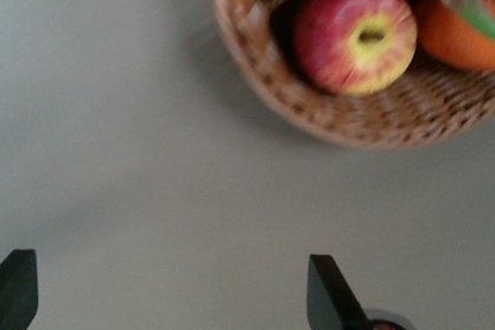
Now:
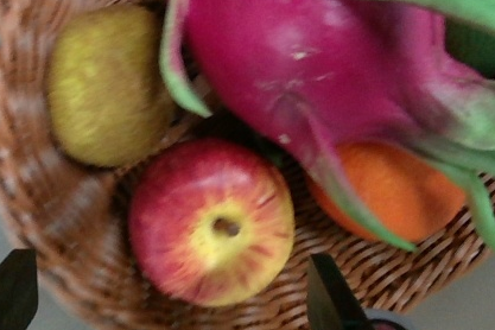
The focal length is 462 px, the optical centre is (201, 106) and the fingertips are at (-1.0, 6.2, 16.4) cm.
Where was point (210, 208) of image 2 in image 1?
[367, 18]
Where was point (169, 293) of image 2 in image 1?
[324, 79]
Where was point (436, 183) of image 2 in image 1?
out of view
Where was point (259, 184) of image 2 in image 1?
[401, 7]
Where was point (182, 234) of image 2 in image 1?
[344, 34]
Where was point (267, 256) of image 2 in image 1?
[398, 59]
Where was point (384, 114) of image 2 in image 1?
out of view
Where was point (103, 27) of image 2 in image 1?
out of view
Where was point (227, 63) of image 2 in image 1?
out of view
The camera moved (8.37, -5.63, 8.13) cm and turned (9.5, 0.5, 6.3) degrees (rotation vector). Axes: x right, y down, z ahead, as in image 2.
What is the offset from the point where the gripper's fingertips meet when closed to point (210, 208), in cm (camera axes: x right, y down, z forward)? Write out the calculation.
Same point in image 1: (367, 18)
Lens distortion: small
With the camera's turn undone = (367, 18) rotated by (-9.5, -0.5, -6.3) degrees = (353, 79)
Shift in x = 353 − 210 = 143 px
Pixels from centre = 353 − 201 = 152 px
Depth = (focal length × move right − pixels from centre × move ahead) / shift = (462 × 8.37 − 152 × 8.13) / 143 = (3866.94 − 1235.76) / 143 = 2631.18 / 143 = 18.4 cm
Right of the camera = (x − centre x) × depth / focal length = (210 − 201) × 18.4 / 462 = 0.4 cm
Down from the camera = (y − centre y) × depth / focal length = (208 − 106) × 18.4 / 462 = 4.1 cm
From the fingertips = (right, down, depth) − fingertips = (0.4, 4.1, 18.4) − (-1.0, 6.2, 16.4) = (1.4, -2.1, 2.0) cm
Between the fingers? no
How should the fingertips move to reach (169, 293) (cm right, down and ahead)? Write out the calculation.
Same point in image 1: (324, 79)
Lens distortion: small
With the camera's turn undone = (324, 79) rotated by (-9.5, -0.5, -6.3) degrees = (320, 142)
Shift in x = 320 − 169 = 151 px
Pixels from centre = 320 − 201 = 119 px
Depth = (focal length × move right − pixels from centre × move ahead) / shift = (462 × 8.37 − 119 × 8.13) / 151 = (3866.94 − 967.47) / 151 = 2899.47 / 151 = 19.2 cm
Right of the camera = (x − centre x) × depth / focal length = (169 − 201) × 19.2 / 462 = -1.3 cm
Down from the camera = (y − centre y) × depth / focal length = (293 − 106) × 19.2 / 462 = 7.8 cm
From the fingertips = (right, down, depth) − fingertips = (-1.3, 7.8, 19.2) − (-1.0, 6.2, 16.4) = (-0.3, 1.6, 2.8) cm
Between the fingers? no
